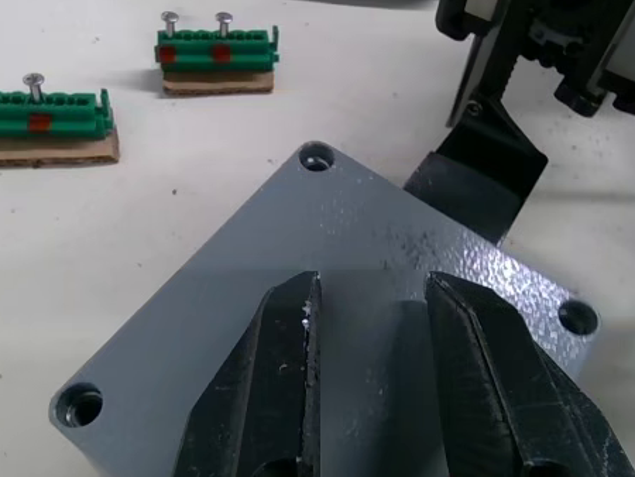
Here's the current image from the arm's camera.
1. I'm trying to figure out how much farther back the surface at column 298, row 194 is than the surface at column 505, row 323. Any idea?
The surface at column 298, row 194 is 39 millimeters farther back.
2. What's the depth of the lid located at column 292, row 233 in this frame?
Approximately 112 millimeters.
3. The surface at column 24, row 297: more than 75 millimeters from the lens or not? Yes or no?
yes
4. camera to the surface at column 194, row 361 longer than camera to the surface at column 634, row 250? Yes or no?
no
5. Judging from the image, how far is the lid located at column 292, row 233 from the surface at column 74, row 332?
The distance is about 81 millimeters.
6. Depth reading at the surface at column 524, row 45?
148 millimeters or so.
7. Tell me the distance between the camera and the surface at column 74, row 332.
It's about 155 millimeters away.
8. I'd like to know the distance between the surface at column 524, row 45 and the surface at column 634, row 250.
Roughly 102 millimeters in a straight line.
